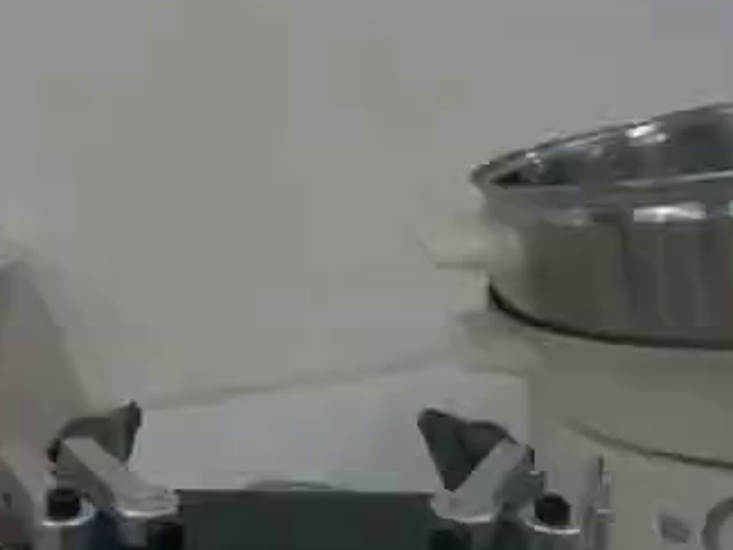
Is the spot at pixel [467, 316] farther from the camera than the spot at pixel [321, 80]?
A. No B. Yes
A. No
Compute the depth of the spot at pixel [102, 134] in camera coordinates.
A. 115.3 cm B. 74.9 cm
B. 74.9 cm
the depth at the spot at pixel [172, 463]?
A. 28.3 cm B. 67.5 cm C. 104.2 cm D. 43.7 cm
B. 67.5 cm
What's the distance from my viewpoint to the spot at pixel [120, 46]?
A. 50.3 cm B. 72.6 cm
B. 72.6 cm
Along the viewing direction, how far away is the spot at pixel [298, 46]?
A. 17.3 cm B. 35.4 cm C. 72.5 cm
C. 72.5 cm
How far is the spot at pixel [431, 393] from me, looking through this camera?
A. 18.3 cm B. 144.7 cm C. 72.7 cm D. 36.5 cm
C. 72.7 cm
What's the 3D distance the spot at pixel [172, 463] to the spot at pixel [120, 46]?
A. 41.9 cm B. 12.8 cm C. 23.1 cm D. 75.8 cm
A. 41.9 cm
